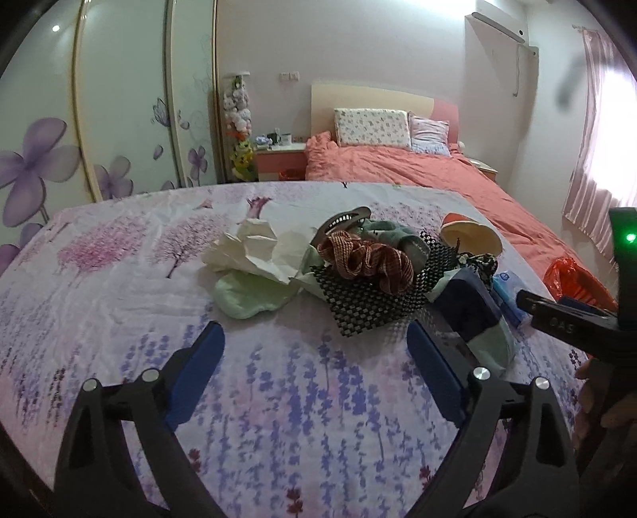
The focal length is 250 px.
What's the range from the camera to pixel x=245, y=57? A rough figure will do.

Close to 150 cm.

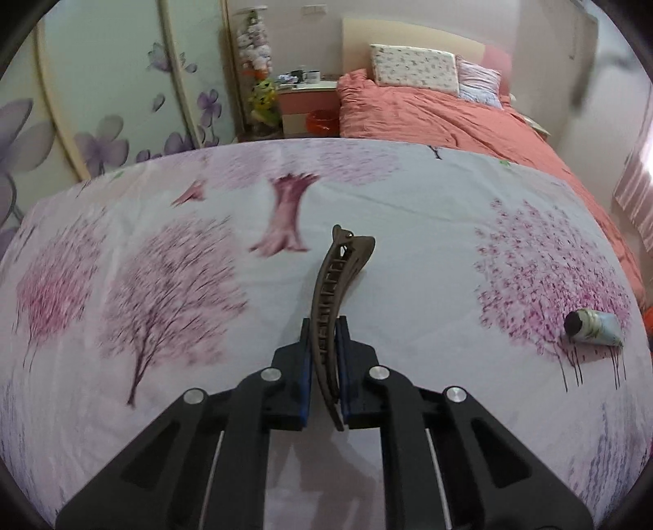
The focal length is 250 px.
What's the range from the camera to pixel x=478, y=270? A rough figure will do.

Close to 15 cm.

